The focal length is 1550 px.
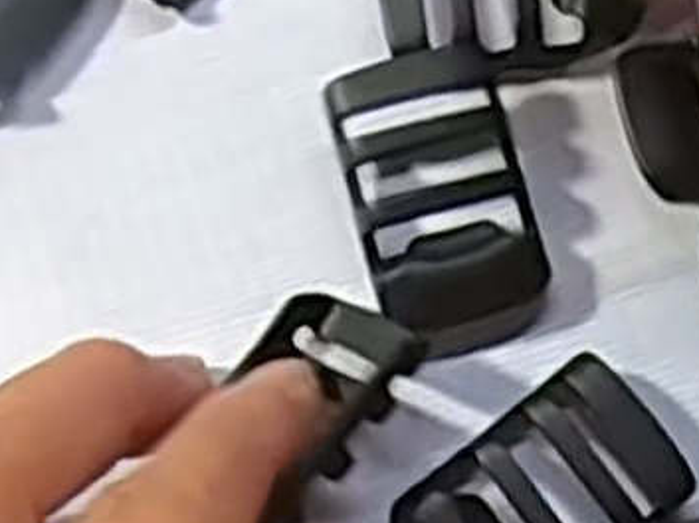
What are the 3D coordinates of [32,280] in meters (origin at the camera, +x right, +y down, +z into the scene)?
(-0.046, 0.003, 0.229)

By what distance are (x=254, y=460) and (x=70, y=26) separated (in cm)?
8.1

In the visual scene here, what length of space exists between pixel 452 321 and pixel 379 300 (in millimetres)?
11

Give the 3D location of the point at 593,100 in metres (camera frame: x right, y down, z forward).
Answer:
(0.036, -0.024, 0.228)

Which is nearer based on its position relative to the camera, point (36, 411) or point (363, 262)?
point (36, 411)

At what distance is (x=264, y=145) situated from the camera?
23.1cm

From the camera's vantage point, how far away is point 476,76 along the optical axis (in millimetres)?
223

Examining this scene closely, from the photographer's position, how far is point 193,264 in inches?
8.98

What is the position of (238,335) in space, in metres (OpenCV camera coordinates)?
(-0.016, 0.011, 0.223)

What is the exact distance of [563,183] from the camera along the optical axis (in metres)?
0.23

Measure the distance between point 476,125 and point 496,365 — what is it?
35 millimetres

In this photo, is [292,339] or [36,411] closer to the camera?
[36,411]

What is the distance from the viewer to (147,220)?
231 millimetres

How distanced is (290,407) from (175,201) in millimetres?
44

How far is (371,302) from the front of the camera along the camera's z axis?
22.2 centimetres

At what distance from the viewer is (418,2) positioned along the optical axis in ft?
0.74

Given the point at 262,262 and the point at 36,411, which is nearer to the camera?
the point at 36,411

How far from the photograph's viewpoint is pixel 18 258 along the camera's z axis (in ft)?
0.76

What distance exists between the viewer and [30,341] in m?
0.23

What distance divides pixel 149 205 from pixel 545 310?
6.1 centimetres
